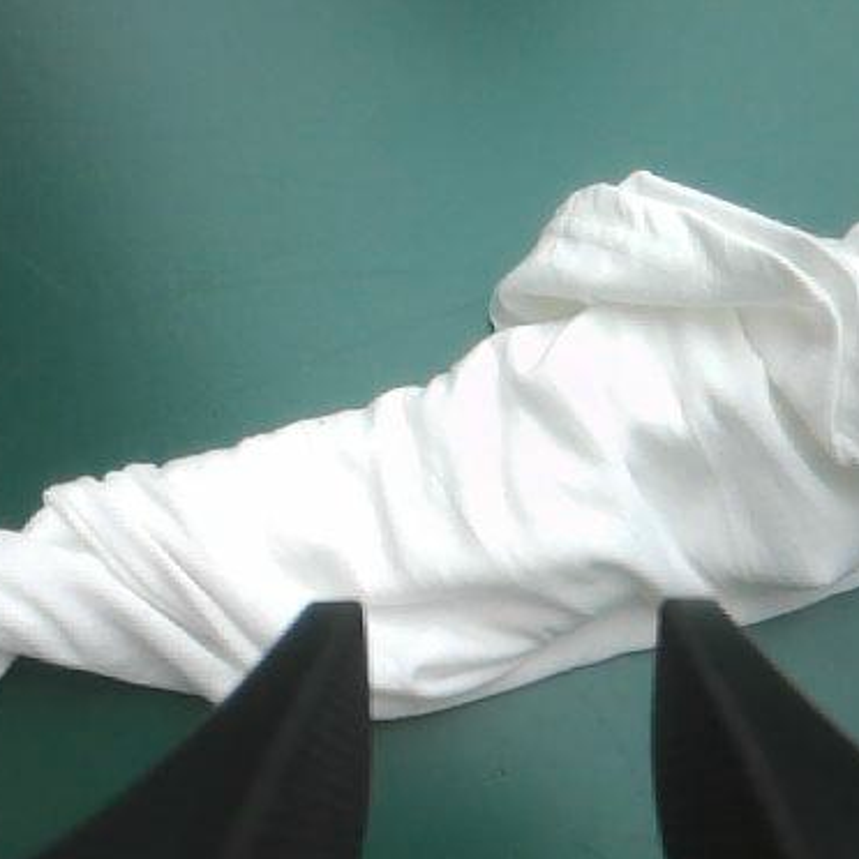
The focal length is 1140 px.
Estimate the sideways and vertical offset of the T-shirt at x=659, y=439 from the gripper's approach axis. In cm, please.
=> right by 4.2 centimetres; down by 5.9 centimetres
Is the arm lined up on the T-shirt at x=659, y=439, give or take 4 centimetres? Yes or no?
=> no
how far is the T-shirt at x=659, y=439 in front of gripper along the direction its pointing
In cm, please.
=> 19.7 centimetres
